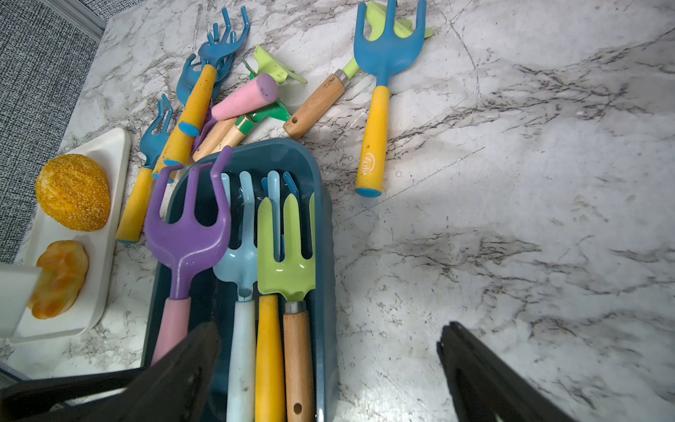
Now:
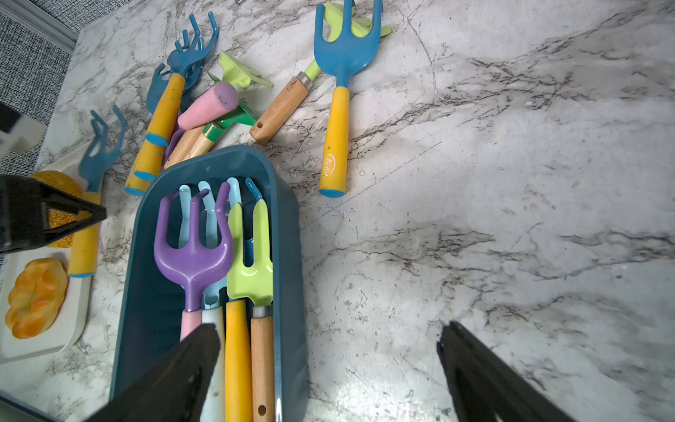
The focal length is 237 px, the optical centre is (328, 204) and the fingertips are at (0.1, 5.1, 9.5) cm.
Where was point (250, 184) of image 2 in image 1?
[287, 177]
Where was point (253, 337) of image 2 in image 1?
[286, 333]
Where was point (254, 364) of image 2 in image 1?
[288, 361]
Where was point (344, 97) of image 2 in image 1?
[384, 97]
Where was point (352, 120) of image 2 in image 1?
[390, 121]
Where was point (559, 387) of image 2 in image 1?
[609, 406]
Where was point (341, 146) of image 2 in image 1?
[381, 145]
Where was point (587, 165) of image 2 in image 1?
[644, 180]
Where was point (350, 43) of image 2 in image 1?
[392, 43]
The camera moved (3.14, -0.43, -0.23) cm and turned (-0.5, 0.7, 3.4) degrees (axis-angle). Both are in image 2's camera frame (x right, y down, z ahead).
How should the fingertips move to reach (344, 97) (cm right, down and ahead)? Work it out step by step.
Match in image 1: (384, 97)
Lens distortion: small
Corrected for the turn = (384, 97) rotated by (0.5, -0.7, -3.4) degrees = (375, 92)
Shift in x = 375 - 344 = 31 px
Pixels from centre = 375 - 328 = 47 px
Depth = (focal length × move right - pixels from centre × move ahead) / shift = (237 × 3.14 - 47 × (-0.23)) / 31 = (744.18 - (-10.81)) / 31 = 754.99 / 31 = 24.4 cm
Right of the camera ≈ 1.6 cm
Down from the camera ≈ -10.3 cm
Offset = (right, down, depth) - fingertips = (1.6, -10.3, 24.4) - (0.1, 5.1, 9.5) = (1.5, -15.4, 14.9) cm
If I closed now, would that point be between the fingertips? no
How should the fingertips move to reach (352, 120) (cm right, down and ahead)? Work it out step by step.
Match in image 1: (390, 121)
Lens distortion: small
Corrected for the turn = (390, 121) rotated by (0.5, -0.7, -3.4) degrees = (382, 115)
Shift in x = 382 - 352 = 30 px
Pixels from centre = 382 - 328 = 54 px
Depth = (focal length × move right - pixels from centre × move ahead) / shift = (237 × 3.14 - 54 × (-0.23)) / 30 = (744.18 - (-12.42)) / 30 = 756.6 / 30 = 25.2 cm
Right of the camera ≈ 2.5 cm
Down from the camera ≈ -8.3 cm
Offset = (right, down, depth) - fingertips = (2.5, -8.3, 25.2) - (0.1, 5.1, 9.5) = (2.4, -13.4, 15.7) cm
If I closed now, would that point be between the fingertips? no
